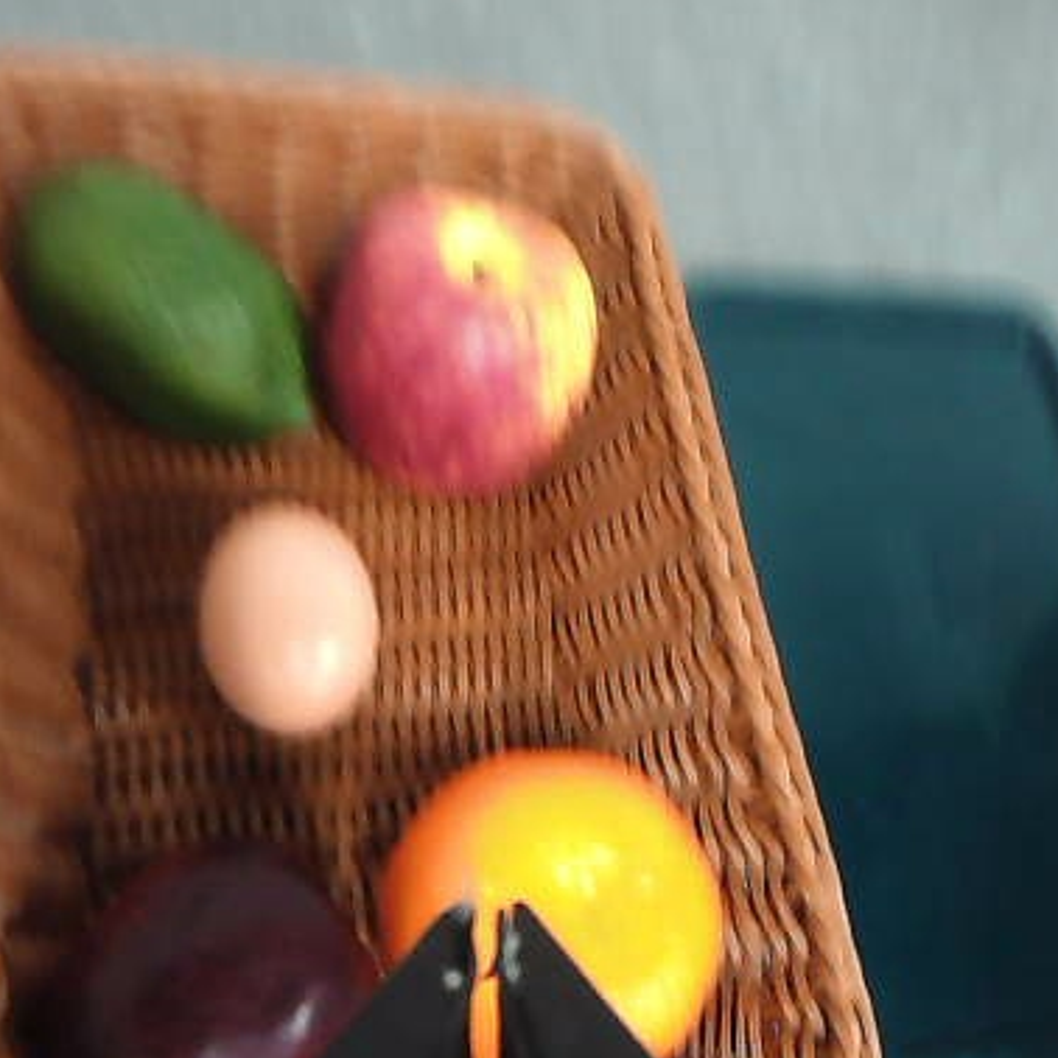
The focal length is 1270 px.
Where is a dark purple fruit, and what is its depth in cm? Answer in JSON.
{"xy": [197, 1000], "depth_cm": 24.0}
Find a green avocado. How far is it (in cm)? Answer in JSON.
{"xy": [163, 303], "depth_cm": 30.5}
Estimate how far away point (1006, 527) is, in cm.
43.8
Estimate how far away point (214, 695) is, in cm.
32.6
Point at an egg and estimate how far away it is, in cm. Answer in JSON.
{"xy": [289, 617], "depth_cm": 29.7}
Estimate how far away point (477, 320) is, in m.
0.306
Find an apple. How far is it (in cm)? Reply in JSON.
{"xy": [463, 337], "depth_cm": 30.6}
